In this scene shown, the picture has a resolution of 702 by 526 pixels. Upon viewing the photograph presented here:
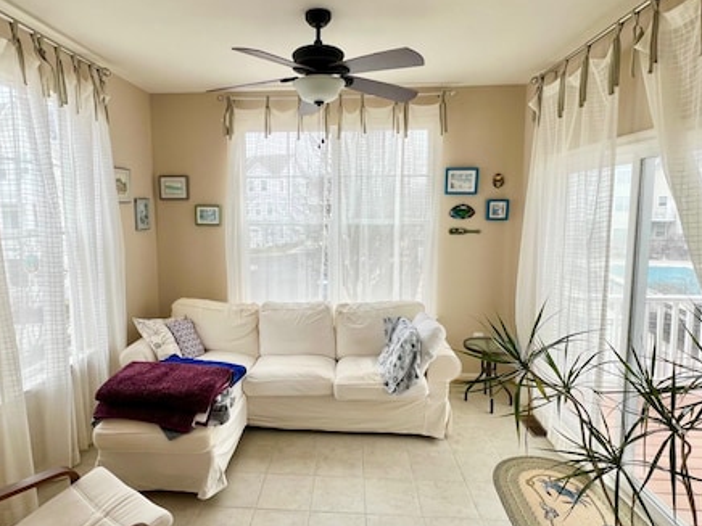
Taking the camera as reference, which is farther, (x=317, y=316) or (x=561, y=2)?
(x=317, y=316)

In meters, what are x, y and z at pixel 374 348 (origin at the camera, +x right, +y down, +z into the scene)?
(0.18, 0.70, 3.53)

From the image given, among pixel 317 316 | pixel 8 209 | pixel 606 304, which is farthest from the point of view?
pixel 317 316

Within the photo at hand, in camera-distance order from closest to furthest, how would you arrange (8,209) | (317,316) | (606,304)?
(8,209) → (606,304) → (317,316)

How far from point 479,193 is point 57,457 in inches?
144

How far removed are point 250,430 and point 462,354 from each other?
2018 mm

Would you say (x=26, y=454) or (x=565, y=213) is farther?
(x=565, y=213)

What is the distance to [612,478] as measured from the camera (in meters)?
2.68

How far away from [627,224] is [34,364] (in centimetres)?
339

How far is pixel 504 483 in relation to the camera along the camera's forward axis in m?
2.65

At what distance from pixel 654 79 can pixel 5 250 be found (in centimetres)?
321

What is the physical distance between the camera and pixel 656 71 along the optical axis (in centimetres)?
195

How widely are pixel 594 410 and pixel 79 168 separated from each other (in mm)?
3362

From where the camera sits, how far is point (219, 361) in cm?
320

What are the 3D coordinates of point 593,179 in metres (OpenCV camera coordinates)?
(1.37, -0.48, 2.49)

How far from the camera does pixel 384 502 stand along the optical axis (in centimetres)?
244

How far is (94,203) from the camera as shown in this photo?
8.85ft

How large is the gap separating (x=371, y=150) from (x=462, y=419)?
7.65 feet

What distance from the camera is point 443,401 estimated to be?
311cm

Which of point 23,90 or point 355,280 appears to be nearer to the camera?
point 23,90

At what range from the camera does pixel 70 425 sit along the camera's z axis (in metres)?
2.46

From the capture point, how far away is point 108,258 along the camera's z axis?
9.46 ft

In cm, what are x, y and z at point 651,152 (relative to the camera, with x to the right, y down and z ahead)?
(151, -57, 222)
